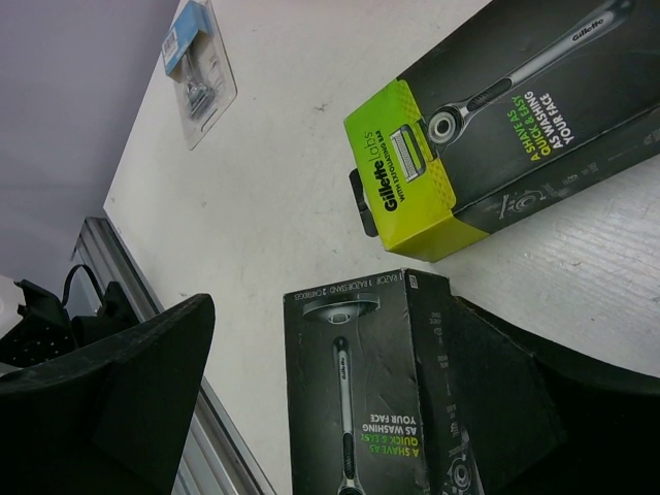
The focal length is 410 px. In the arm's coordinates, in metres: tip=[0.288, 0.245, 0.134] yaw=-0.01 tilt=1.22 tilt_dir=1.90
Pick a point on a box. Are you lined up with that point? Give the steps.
Box: pixel (532, 105)
Spot straight below the gripper: (467, 312)
Error right in the picture: about 0.060 m
Error up in the picture: about 0.090 m
Picture right, in the arm's axes = (cos(yaw), sin(yaw)) = (cos(-0.01), sin(-0.01)) = (1.000, -0.010)
Picture up, in the arm's axes = (-sin(yaw), cos(yaw)) = (0.010, 1.000)
Move = error right * picture right + error up * picture up = 0.060 * (1.000, -0.010) + 0.090 * (0.010, 1.000) = (0.061, 0.089) m
New position = tip + move = (0.288, 0.245) + (0.061, 0.089) = (0.349, 0.334) m
Length of the move = sqrt(0.061^2 + 0.089^2) = 0.108 m
Lined up (within 0.02 m)? 0.108 >= 0.02, so no
